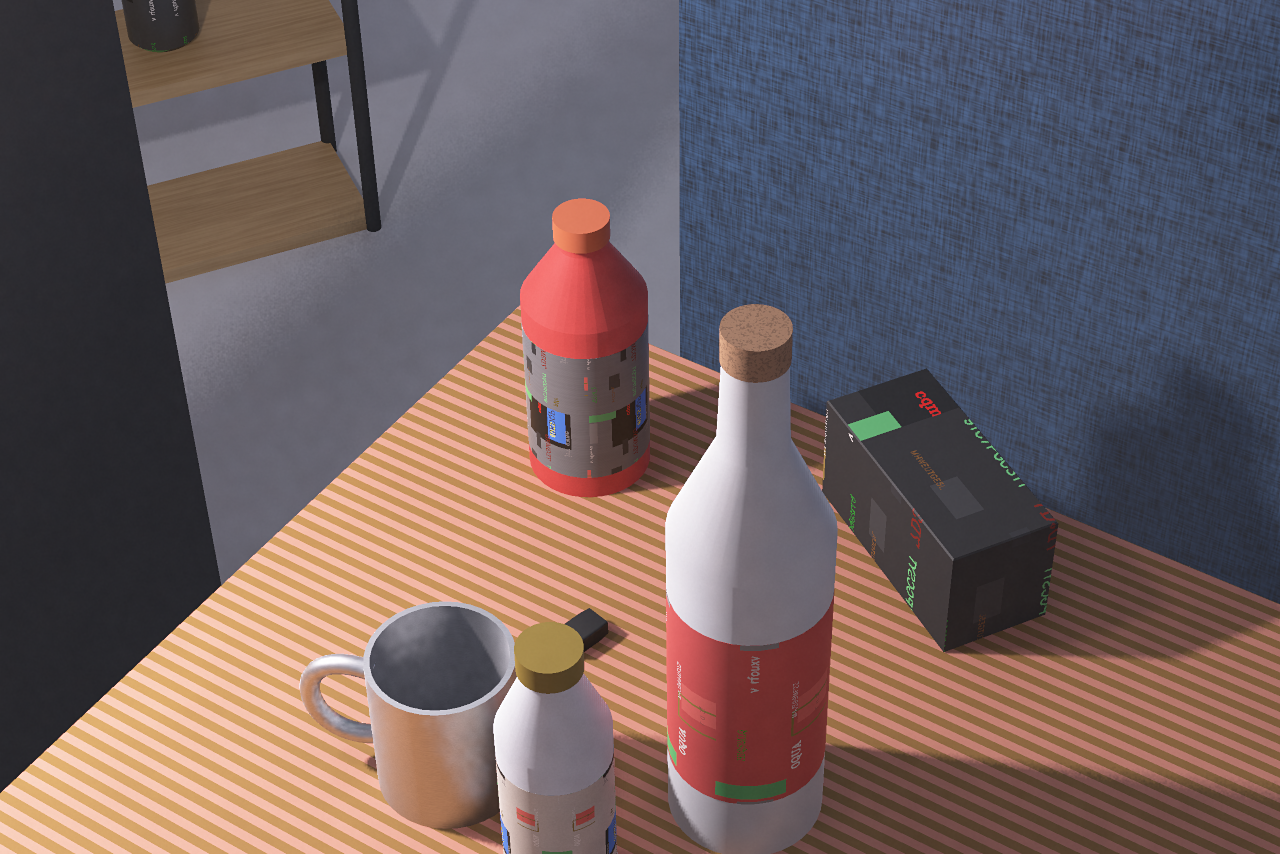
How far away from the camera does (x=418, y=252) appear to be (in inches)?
104.57

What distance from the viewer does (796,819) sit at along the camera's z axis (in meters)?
1.173

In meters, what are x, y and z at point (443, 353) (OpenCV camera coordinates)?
(-0.203, -0.076, 2.532)

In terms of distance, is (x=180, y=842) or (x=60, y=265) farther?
(x=60, y=265)

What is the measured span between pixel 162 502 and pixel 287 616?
56.0 centimetres

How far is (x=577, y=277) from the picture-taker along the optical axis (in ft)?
4.195

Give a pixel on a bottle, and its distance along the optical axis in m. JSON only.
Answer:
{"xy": [749, 611], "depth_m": 1.064}

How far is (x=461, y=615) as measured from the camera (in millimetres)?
1192

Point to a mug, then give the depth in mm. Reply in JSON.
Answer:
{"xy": [428, 674], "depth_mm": 1220}

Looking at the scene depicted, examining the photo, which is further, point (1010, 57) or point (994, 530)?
point (1010, 57)

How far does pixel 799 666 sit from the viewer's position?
1097 millimetres

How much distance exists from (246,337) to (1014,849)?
152.5 centimetres

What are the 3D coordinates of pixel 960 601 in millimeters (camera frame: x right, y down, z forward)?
(164, 89, 1253)

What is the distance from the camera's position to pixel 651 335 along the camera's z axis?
2.548m

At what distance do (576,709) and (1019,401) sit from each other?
0.602 m

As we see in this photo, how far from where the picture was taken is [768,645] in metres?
1.079

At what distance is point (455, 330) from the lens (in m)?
2.559

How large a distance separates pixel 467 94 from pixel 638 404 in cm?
159.5

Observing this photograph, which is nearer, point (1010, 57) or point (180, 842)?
point (180, 842)
